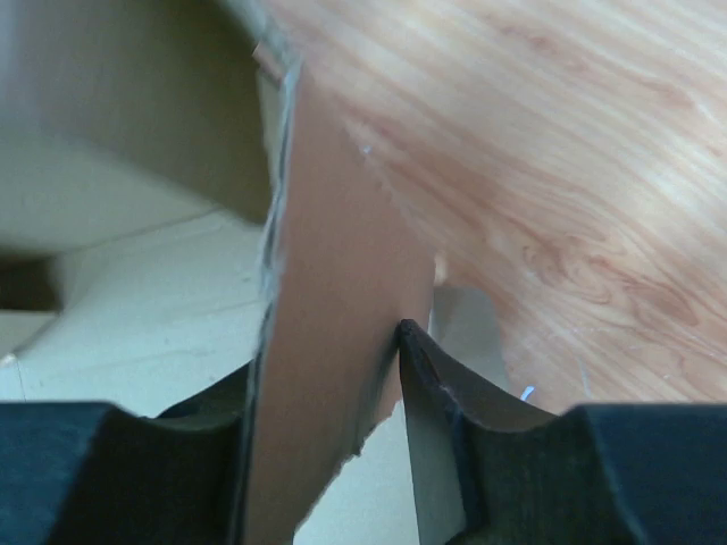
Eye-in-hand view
> What is the depth value of the spot at <107, 372>?
A) 0.147 m
B) 0.278 m
C) 0.524 m
B)
> What is the depth value of the spot at <524, 386>?
A) 0.219 m
B) 0.370 m
C) 0.625 m
A)
> What is the depth value of the spot at <376, 55>?
A) 0.659 m
B) 1.113 m
C) 0.231 m
D) 0.390 m
C)
> What is the depth value of the spot at <111, 254>?
A) 0.274 m
B) 0.500 m
A)
> What is the depth value of the spot at <190, 246>?
A) 0.148 m
B) 0.084 m
C) 0.261 m
C)
> What is the depth value of the spot at <408, 51>?
A) 0.111 m
B) 0.227 m
B)
> Estimate, in the real 3D scene, the distance from the spot at <524, 386> to the spot at <408, 51>.
A) 0.264 m
B) 0.123 m
C) 0.084 m
D) 0.180 m
D)
